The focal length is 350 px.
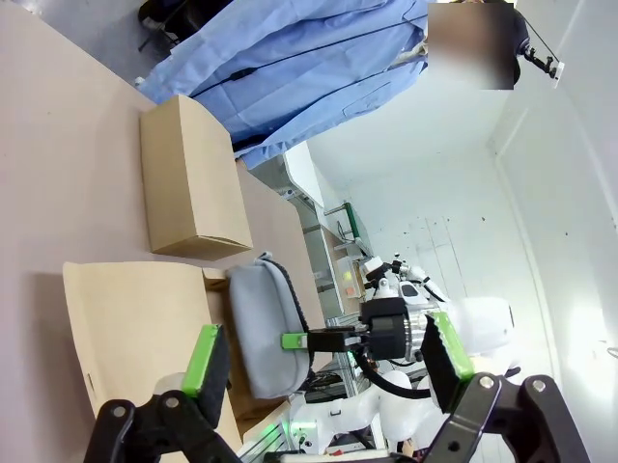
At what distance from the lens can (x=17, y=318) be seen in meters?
0.244

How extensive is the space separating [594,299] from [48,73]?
3.148 meters

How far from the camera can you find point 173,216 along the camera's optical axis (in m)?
0.467

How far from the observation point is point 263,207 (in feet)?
3.234

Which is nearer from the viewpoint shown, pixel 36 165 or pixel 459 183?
pixel 36 165

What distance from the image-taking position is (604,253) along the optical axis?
1.835 meters

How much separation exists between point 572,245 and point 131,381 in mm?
3077

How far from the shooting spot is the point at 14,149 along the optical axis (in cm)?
27.4

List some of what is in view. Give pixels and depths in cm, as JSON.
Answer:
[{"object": "smaller closed cardboard box", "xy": [189, 178], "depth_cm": 47.3}, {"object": "pencil case", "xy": [263, 328], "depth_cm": 49.3}]

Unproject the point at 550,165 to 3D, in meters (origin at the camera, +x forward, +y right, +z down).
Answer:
(2.374, 2.003, -0.590)

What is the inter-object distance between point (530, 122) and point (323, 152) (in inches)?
76.50

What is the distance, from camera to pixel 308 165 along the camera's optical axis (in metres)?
1.863

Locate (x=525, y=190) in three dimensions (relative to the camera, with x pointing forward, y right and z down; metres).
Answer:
(2.984, 2.143, -0.456)

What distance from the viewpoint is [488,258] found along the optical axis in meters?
3.310

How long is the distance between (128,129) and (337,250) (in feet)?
6.522

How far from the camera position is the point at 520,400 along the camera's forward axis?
0.082 metres

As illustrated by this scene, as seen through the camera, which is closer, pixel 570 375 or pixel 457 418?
pixel 457 418

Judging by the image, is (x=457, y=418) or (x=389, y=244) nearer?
(x=457, y=418)
